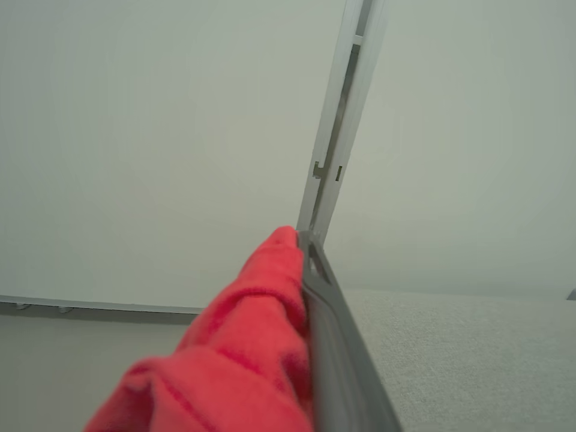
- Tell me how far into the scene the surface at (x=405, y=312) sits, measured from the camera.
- Roughly 43.3 centimeters from the viewpoint.
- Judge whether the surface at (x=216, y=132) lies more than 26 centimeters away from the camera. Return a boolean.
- true
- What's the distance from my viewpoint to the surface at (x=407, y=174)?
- 70.9 centimeters from the camera.
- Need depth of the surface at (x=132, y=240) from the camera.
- Close to 67.5 centimeters.
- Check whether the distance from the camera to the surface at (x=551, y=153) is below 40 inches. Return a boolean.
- true
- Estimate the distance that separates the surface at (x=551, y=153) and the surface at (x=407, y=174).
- It comes to 39.2 centimeters.
